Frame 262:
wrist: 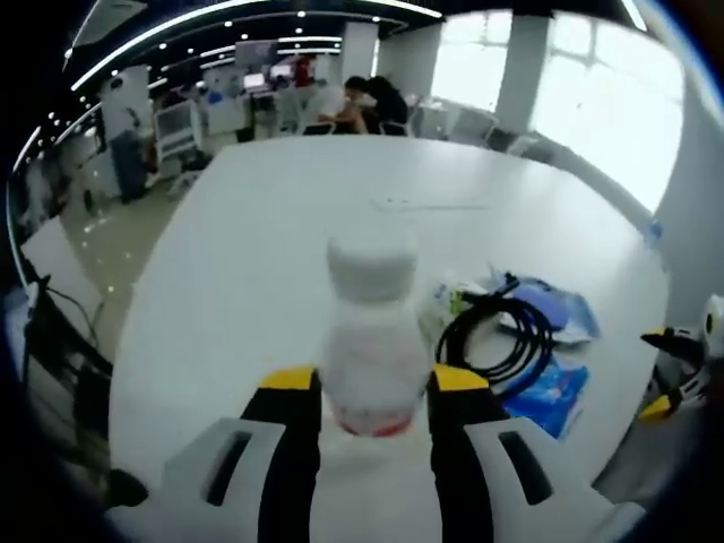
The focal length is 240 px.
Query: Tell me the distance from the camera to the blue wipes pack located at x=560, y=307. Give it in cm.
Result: 29
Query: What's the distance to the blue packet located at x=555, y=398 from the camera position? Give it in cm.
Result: 17
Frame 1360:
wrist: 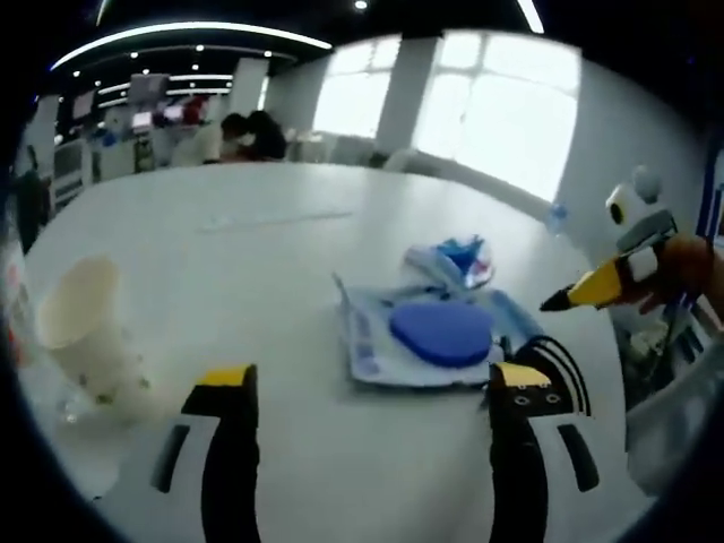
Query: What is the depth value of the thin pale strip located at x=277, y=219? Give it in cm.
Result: 36
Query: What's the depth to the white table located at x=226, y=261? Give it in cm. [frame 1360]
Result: 23
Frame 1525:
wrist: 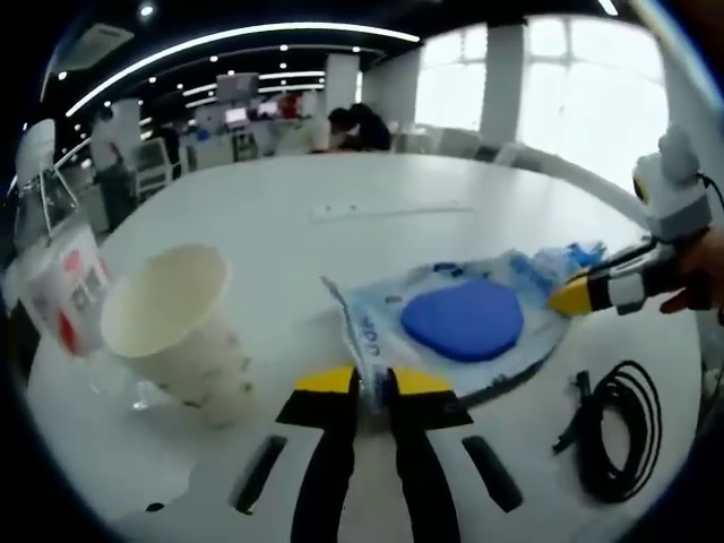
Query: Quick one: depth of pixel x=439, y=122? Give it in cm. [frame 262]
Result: 261
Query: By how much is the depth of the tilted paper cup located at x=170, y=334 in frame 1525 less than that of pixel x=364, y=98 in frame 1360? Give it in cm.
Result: 285
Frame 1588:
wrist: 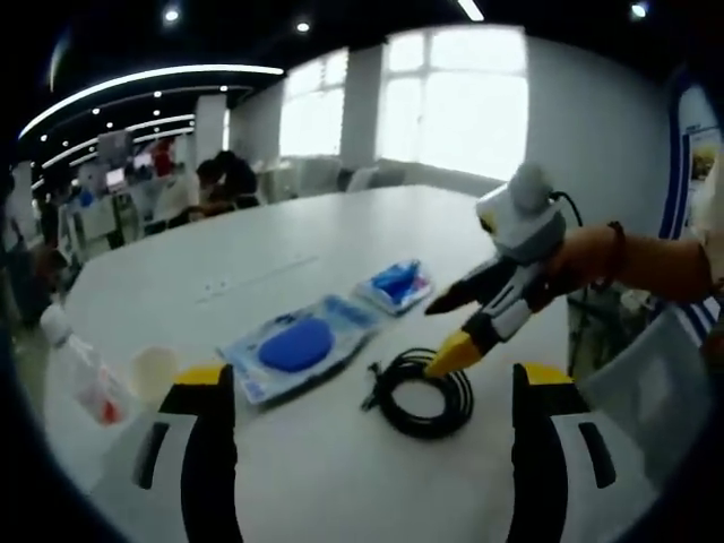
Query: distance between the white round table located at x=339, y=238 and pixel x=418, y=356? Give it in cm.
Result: 47
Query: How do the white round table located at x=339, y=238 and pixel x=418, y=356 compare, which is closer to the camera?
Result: pixel x=418, y=356
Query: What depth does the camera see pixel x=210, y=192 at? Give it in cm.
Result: 203
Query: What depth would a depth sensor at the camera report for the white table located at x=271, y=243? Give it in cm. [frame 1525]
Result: 26
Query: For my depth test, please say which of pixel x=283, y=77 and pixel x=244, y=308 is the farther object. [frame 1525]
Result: pixel x=283, y=77
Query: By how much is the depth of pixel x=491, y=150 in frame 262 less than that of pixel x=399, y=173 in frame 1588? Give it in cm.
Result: 151
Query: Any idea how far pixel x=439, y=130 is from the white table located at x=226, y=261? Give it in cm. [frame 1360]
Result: 274
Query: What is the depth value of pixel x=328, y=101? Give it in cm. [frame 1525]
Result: 435
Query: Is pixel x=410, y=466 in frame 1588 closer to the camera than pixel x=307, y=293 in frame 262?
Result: Yes.
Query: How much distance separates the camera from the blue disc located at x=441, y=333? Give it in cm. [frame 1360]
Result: 20
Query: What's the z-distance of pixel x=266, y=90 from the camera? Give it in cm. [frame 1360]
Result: 450
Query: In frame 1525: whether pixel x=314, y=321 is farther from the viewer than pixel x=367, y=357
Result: Yes.
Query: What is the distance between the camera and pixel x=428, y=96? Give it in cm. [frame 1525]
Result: 325
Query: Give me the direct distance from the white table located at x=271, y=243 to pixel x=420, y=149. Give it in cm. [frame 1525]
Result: 296
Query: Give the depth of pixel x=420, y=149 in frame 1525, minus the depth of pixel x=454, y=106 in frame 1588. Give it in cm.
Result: 78
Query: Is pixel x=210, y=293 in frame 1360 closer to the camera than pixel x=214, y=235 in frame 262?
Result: Yes.
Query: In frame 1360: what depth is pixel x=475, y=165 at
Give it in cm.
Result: 215
